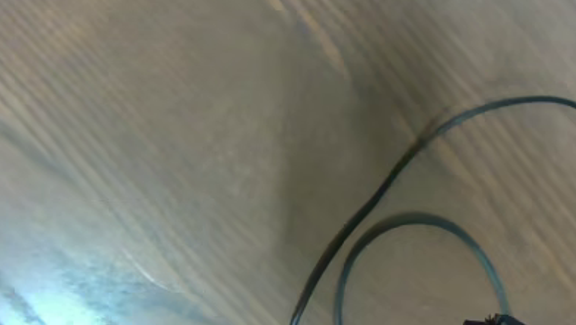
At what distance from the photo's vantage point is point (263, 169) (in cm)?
32.7

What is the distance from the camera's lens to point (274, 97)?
33.8 centimetres

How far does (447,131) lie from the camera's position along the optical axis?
14.12 inches

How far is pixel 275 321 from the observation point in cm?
31.1

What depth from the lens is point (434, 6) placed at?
0.375 meters

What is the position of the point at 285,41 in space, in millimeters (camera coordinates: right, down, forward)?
(-1, -86, 347)

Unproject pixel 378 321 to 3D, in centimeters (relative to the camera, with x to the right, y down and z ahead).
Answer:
(6.3, 10.9, 32.3)

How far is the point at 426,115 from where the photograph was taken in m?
0.358

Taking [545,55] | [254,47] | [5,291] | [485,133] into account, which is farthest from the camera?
[545,55]

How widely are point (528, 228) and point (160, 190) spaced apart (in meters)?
0.272

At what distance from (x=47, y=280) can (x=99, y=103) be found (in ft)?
0.377

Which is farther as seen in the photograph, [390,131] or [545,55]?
[545,55]

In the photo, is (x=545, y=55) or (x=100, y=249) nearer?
(x=100, y=249)

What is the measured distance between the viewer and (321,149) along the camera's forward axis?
0.338 meters

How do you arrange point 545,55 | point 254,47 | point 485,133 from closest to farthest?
point 254,47 < point 485,133 < point 545,55

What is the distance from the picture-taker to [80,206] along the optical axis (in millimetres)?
302

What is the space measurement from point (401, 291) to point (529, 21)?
0.809 ft

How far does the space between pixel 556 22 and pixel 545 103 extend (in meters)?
0.073

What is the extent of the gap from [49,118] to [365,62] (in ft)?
0.720

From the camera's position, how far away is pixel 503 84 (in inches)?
14.76

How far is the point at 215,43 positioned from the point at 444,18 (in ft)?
0.591

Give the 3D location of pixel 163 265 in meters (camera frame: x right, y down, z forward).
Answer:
(-0.079, 0.066, 0.304)
